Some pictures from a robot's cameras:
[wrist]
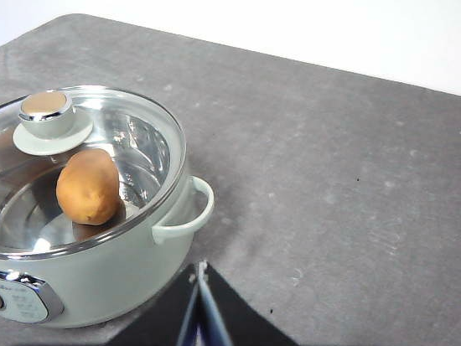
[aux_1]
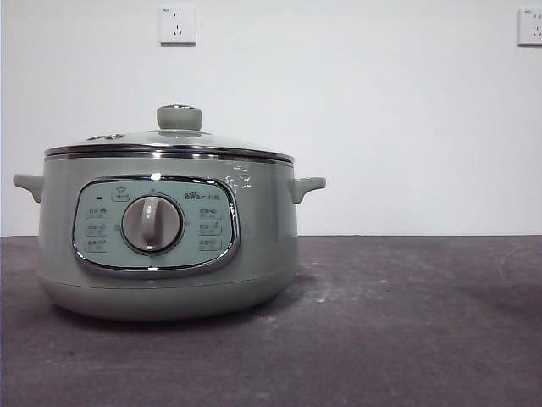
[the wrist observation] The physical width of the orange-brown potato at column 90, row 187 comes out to 6 cm.
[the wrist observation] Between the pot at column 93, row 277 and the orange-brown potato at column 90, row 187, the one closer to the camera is the pot.
